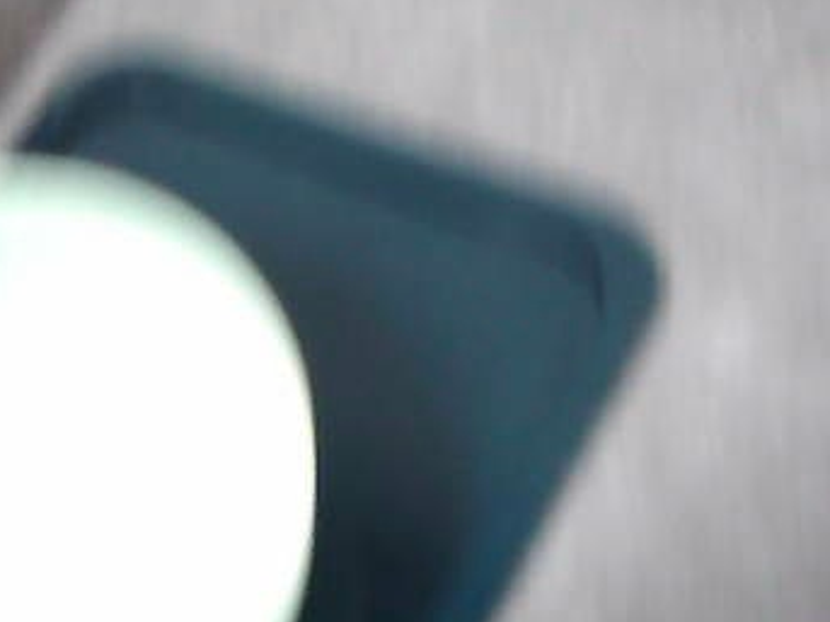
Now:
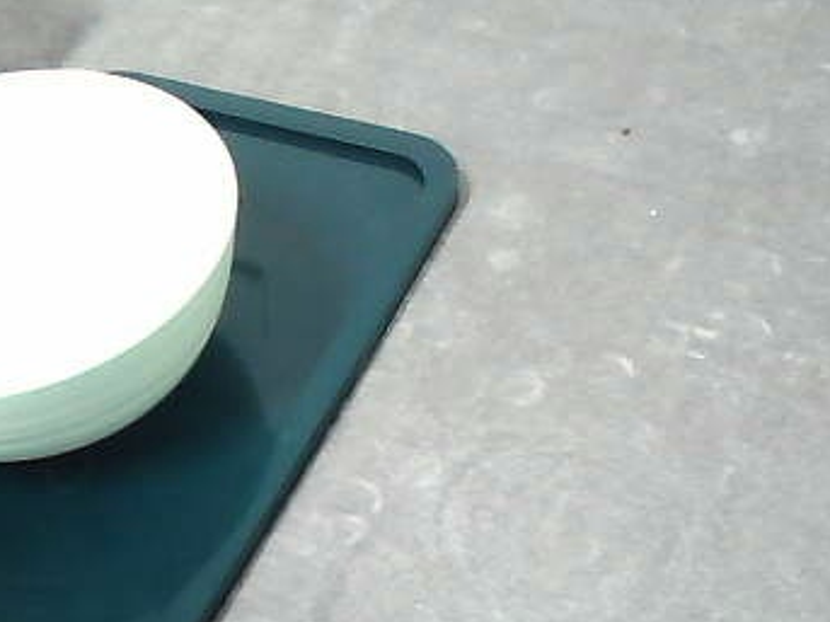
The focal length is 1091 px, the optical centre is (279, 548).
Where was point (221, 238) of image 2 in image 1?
[291, 585]
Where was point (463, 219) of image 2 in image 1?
[661, 346]
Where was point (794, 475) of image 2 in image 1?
out of view
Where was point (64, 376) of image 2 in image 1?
out of view
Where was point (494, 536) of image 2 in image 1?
out of view
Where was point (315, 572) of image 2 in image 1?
out of view
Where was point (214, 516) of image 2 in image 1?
out of view
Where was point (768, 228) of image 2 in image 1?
out of view
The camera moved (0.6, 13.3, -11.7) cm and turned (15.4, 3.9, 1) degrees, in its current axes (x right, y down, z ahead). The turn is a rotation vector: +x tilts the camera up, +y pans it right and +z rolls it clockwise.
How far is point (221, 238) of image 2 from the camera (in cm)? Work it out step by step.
Same point in image 1: (291, 585)
Lens distortion: small
With the camera's turn undone = (291, 585) rotated by (-15.4, -3.9, -1) degrees = (218, 890)
Parallax in y = 890 − 238 = 652 px
Pixels from centre = 890 − 548 = 342 px
Depth = (focal length × move down − pixels from centre × move ahead) ÷ parallax = (1091 × 13.3 − 342 × (-11.7)) ÷ 652 = (14510.3 − (-4001.4)) ÷ 652 = 18511.7 ÷ 652 = 28.4 cm
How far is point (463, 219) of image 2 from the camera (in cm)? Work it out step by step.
Same point in image 1: (661, 346)
Lens distortion: small
With the camera's turn undone = (661, 346) rotated by (-15.4, -3.9, -1) degrees = (574, 637)
Parallax in y = 637 − 219 = 418 px
Pixels from centre = 637 − 548 = 89 px
Depth = (focal length × move down − pixels from centre × move ahead) ÷ parallax = (1091 × 13.3 − 89 × (-11.7)) ÷ 418 = (14510.3 − (-1041.3)) ÷ 418 = 15551.6 ÷ 418 = 37.2 cm
